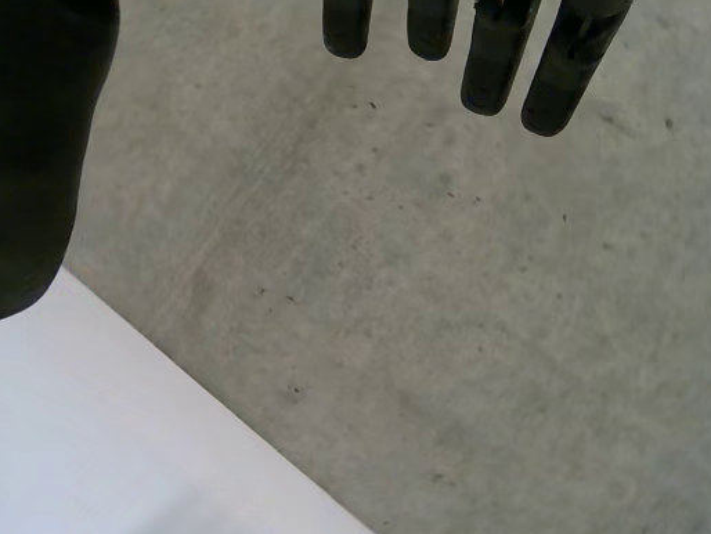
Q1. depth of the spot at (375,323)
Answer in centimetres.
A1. 68.0

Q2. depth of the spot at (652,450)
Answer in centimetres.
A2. 63.2

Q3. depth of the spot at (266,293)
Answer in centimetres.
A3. 70.2

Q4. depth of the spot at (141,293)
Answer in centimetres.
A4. 72.9

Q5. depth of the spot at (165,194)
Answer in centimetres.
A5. 71.9

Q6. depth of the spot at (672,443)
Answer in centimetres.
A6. 62.8

